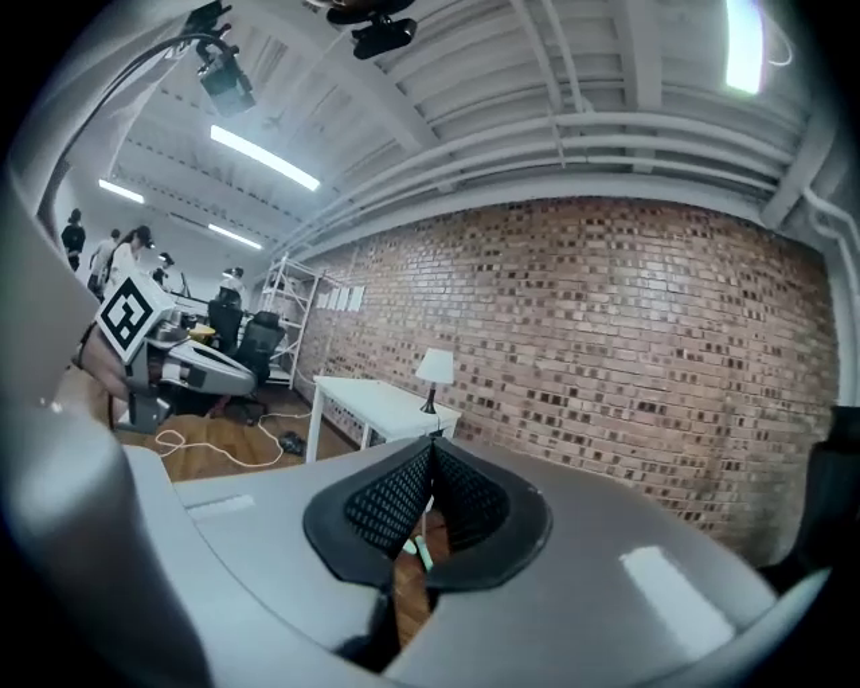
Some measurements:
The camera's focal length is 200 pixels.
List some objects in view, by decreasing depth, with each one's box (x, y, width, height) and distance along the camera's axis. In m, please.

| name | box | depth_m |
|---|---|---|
| white metal shelving rack | [257, 254, 64, 134] | 2.697 |
| white paper sheet | [348, 286, 16, 26] | 2.191 |
| black office chair | [227, 312, 58, 113] | 1.849 |
| white table lamp | [415, 348, 39, 66] | 1.069 |

